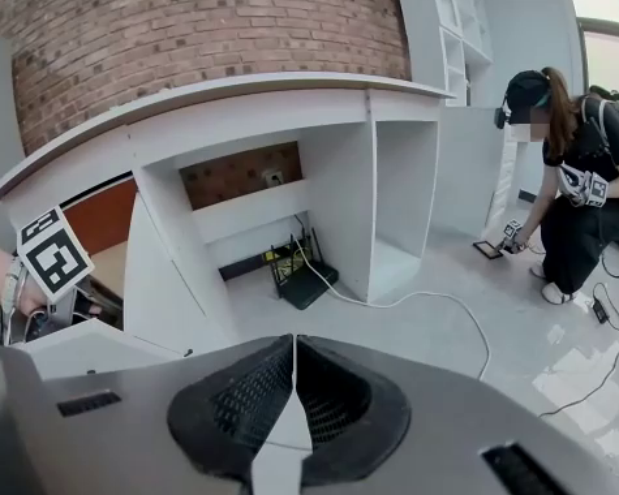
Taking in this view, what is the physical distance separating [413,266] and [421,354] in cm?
41.1

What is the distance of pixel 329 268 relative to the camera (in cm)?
91.4

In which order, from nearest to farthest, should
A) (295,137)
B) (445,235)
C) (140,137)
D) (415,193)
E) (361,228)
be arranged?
(140,137)
(361,228)
(415,193)
(295,137)
(445,235)

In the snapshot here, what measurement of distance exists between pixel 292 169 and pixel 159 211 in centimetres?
73.1

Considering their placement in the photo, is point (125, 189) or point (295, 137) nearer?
point (125, 189)

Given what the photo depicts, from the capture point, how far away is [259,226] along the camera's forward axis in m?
0.93

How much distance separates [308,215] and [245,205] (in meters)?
0.32

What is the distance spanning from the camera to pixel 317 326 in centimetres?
72.4

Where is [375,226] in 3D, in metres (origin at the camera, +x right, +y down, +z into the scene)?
(0.353, -0.113, 1.017)

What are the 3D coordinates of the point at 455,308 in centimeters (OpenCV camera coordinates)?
(58.5, 24.4, 67.9)

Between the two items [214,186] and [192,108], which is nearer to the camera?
[192,108]

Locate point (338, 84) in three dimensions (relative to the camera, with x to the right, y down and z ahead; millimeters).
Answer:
(61, -326, 324)

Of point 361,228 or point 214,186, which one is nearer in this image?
point 361,228

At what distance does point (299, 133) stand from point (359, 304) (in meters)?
0.75

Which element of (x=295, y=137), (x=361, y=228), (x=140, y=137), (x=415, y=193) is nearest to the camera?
(x=140, y=137)

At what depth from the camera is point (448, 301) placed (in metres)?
0.71

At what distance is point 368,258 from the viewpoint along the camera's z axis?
0.66 meters

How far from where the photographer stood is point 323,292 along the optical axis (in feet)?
2.78

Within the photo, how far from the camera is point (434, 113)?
1.647ft

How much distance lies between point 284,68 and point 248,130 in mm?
726

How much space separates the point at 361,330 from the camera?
2.251 ft

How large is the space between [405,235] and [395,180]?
254 mm

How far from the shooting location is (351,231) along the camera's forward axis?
0.69 metres
